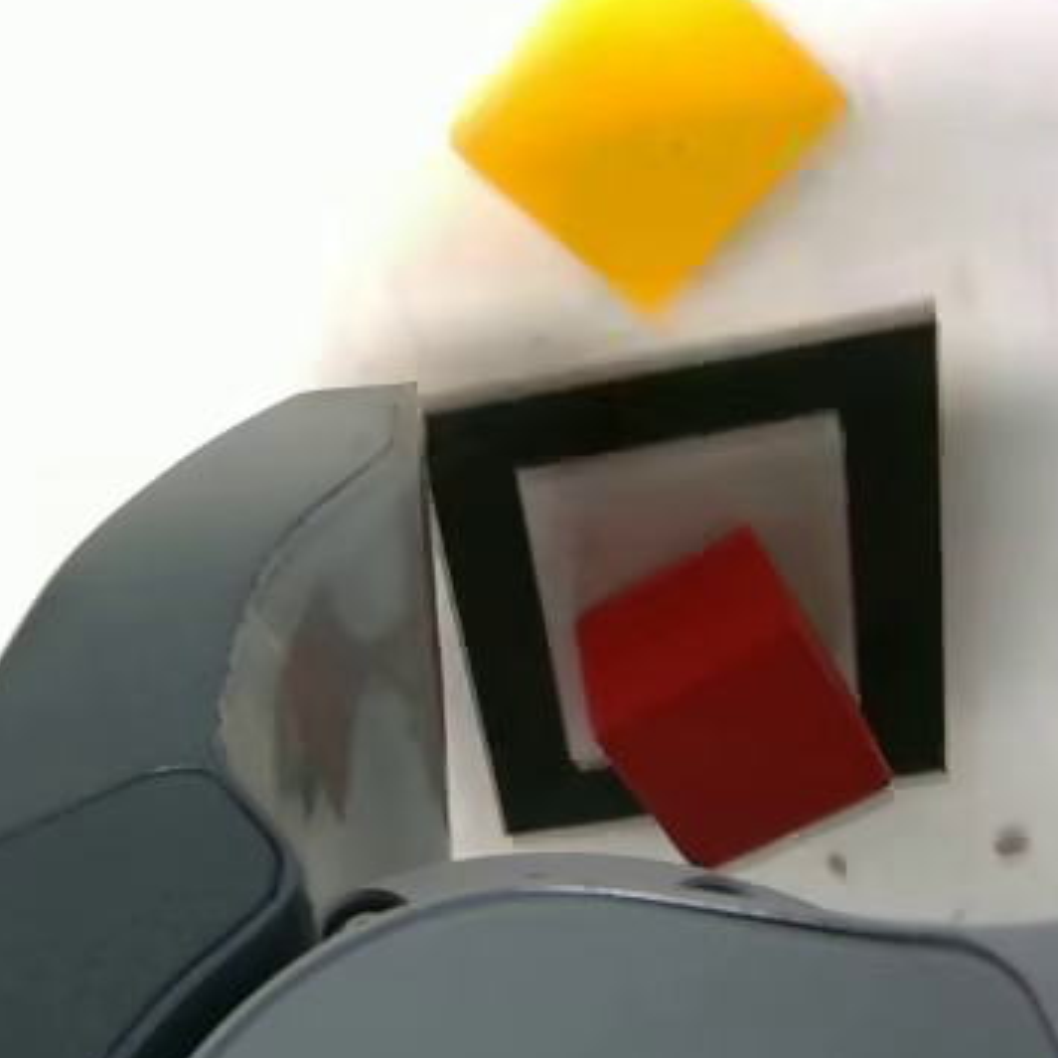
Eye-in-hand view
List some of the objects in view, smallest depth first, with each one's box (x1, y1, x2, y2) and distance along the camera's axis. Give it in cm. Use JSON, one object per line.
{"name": "red cube", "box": [578, 528, 888, 867], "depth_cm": 20.2}
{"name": "black square frame", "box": [426, 310, 945, 831], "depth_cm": 21.4}

